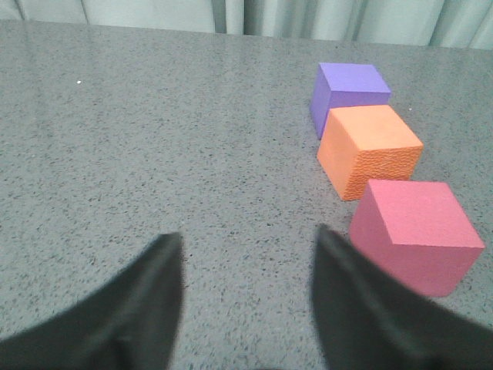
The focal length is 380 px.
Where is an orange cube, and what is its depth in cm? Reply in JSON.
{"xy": [367, 142], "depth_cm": 30.8}
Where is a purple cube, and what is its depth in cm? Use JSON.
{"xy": [343, 84], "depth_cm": 38.2}
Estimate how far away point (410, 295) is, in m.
0.080
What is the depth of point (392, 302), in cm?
7.7
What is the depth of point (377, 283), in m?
0.084
